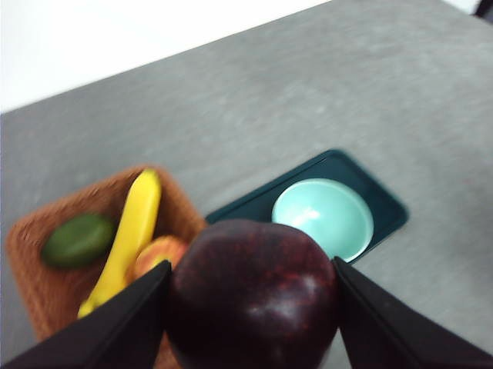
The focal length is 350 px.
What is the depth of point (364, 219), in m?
0.45
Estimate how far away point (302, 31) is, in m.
0.79
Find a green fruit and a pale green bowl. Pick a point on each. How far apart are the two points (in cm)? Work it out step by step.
Green fruit: at (82, 238), depth ≈ 40.8 cm
Pale green bowl: at (319, 207), depth ≈ 50.2 cm
Gap across the image ≈ 29.5 cm
Depth gap = 50.2 - 40.8 = 9.4 cm
Distance = √(gap across the image² + depth gap²) = √(29.5² + 9.4²) = 31.0 cm
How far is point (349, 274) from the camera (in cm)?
10.6
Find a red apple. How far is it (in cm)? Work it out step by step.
Position in the image: (254, 295)
Edges: (169, 294), (337, 294)
Size in pixels = 337 - 169 = 168 px
Real size ≈ 5.1 cm
Depth = focal length · real size / size in pixels = 350 · 5.1 / 168 = 10.6 cm
